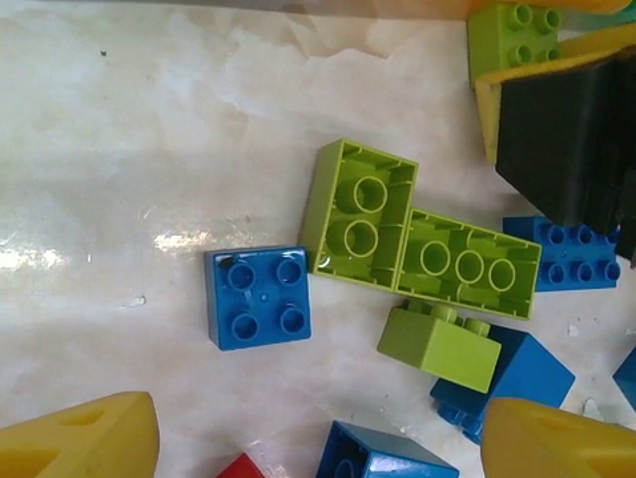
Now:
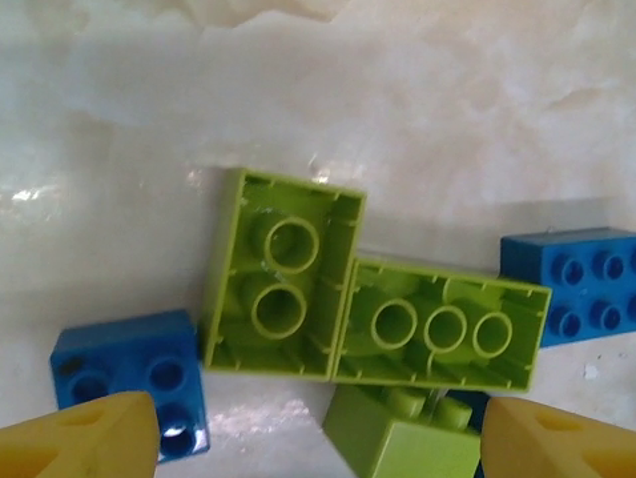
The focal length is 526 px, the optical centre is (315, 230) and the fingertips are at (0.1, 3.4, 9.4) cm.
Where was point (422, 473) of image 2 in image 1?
[457, 362]
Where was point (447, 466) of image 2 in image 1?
[475, 359]
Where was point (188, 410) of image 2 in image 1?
[299, 302]
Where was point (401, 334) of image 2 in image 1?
[439, 266]
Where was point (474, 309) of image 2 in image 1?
[488, 254]
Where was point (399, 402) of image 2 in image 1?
[440, 311]
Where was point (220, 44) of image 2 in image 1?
[318, 68]
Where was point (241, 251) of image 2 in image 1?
[339, 194]
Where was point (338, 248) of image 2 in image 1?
[399, 199]
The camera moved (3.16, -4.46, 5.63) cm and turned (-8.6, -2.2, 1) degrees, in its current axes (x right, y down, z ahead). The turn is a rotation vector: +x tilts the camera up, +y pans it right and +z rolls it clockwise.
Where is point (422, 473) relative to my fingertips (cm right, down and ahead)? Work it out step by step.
Match in image 1: (457, 362)
Lens distortion: small
Corrected for the turn = (457, 362) rotated by (8.6, 2.2, -1) degrees = (477, 279)
Shift in y = 279 - 473 = -194 px
Pixels from centre = 279 - 230 = 49 px
Depth = (focal length × move down - pixels from centre × move ahead) / shift = (526 × (-4.46) - 49 × 5.63) / (-194) = (-2345.96 - 275.87) / (-194) = -2621.83 / (-194) = 13.5 cm
Right of the camera = (x - centre x) × depth / focal length = (422 - 315) × 13.5 / 526 = 2.7 cm
Down from the camera = (y - centre y) × depth / focal length = (473 - 230) × 13.5 / 526 = 6.2 cm
Offset = (right, down, depth) - fingertips = (2.7, 6.2, 13.5) - (0.1, 3.4, 9.4) = (2.6, 2.8, 4.1) cm
Between the fingers? no
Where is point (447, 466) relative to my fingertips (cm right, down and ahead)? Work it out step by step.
Match in image 1: (475, 359)
Lens distortion: small
Corrected for the turn = (475, 359) rotated by (8.6, 2.2, -1) degrees = (495, 276)
Shift in y = 276 - 466 = -190 px
Pixels from centre = 276 - 230 = 46 px
Depth = (focal length × move down - pixels from centre × move ahead) / shift = (526 × (-4.46) - 46 × 5.63) / (-190) = (-2345.96 - 258.98) / (-190) = -2604.94 / (-190) = 13.7 cm
Right of the camera = (x - centre x) × depth / focal length = (447 - 315) × 13.7 / 526 = 3.4 cm
Down from the camera = (y - centre y) × depth / focal length = (466 - 230) × 13.7 / 526 = 6.1 cm
Offset = (right, down, depth) - fingertips = (3.4, 6.1, 13.7) - (0.1, 3.4, 9.4) = (3.3, 2.7, 4.3) cm
Between the fingers? no
